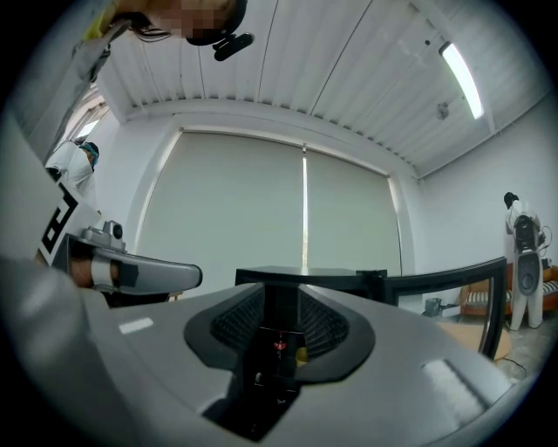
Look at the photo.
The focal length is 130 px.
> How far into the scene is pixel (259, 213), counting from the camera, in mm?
About 1323 millimetres from the camera.
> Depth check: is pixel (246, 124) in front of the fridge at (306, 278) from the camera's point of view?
No.
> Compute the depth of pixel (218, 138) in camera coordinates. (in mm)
Maybe 1436 millimetres.
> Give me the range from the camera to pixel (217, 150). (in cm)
I'd say 139.2 centimetres.
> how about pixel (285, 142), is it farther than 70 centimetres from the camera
Yes.
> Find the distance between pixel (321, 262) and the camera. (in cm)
Looks like 134.9 centimetres.
